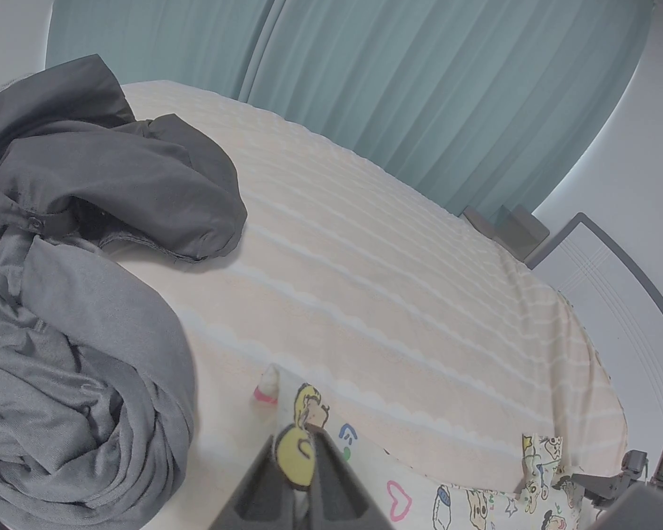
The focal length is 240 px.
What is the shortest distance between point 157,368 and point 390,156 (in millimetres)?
1356

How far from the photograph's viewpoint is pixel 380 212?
0.548m

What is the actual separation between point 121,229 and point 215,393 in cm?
14.5

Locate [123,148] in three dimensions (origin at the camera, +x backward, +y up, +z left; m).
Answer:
(-0.149, 0.101, 0.162)

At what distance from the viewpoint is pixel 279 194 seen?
383 millimetres

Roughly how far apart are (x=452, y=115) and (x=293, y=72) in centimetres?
78.2

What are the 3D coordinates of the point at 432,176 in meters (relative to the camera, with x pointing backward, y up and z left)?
(-1.281, 0.488, -0.553)

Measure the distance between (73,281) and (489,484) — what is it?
1.312 feet

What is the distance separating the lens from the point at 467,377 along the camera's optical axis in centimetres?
28.0

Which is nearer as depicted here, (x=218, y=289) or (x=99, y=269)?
(x=99, y=269)

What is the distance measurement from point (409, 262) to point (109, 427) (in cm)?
44.3

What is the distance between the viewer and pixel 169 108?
501mm

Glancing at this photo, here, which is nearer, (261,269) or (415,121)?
(261,269)

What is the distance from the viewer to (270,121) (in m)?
0.740

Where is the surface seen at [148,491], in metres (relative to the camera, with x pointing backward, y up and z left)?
(-0.059, -0.096, 0.077)

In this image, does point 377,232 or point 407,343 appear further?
point 377,232

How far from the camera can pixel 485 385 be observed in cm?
28.8

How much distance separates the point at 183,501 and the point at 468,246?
894 millimetres

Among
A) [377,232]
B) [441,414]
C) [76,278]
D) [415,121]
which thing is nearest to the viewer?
[76,278]

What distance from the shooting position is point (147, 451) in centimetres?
7.0

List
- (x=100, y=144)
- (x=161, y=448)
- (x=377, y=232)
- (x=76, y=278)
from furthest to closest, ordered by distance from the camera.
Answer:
(x=377, y=232) → (x=100, y=144) → (x=76, y=278) → (x=161, y=448)

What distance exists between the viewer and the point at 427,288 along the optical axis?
1.299 ft

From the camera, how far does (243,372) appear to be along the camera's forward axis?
0.517 feet
